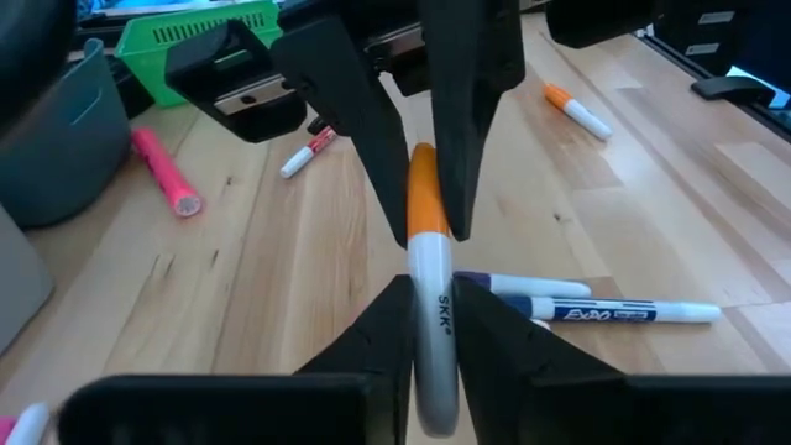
From the jaws, how far left or right is the orange cap in inches? left 0.1 inches
The orange cap: how far in front of the fingers, along the direction the hand points in inches? approx. 0.5 inches
fingers to the white barrel how far
(in inches) approx. 0.5 inches
Up or down from the gripper's aim in the wrist cam: how far to the orange cap in inches? up 0.8 inches
